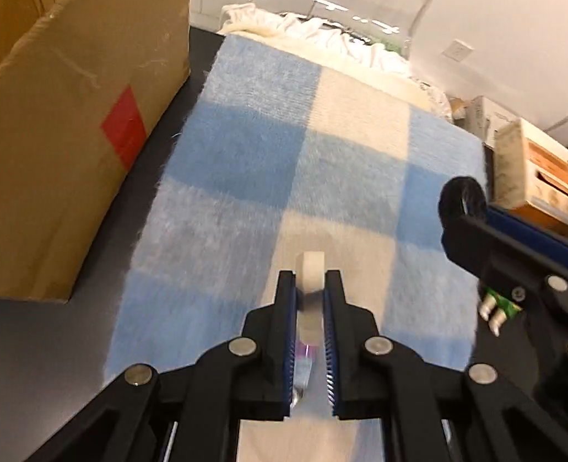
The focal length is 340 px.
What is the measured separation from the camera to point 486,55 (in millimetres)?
964

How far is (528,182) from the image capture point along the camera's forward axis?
351 mm

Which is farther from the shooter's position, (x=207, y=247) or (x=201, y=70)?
(x=201, y=70)

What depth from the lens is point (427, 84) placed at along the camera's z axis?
1141 millimetres

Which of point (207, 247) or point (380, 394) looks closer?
point (380, 394)

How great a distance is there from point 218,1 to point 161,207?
1108 millimetres

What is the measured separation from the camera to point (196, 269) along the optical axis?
30.5 centimetres

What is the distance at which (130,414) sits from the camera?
59 millimetres

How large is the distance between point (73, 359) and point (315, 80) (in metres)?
0.407

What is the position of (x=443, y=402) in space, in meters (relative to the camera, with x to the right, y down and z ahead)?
(0.035, 0.040, 0.064)

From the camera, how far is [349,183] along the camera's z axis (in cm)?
35.8

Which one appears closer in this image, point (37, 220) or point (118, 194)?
point (37, 220)

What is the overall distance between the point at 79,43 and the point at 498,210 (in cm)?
22.4

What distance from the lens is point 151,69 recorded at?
24.3 centimetres

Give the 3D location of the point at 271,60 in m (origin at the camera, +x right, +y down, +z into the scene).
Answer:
(-0.018, -0.202, 0.368)

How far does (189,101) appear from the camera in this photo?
33.9 centimetres

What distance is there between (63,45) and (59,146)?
0.220 feet
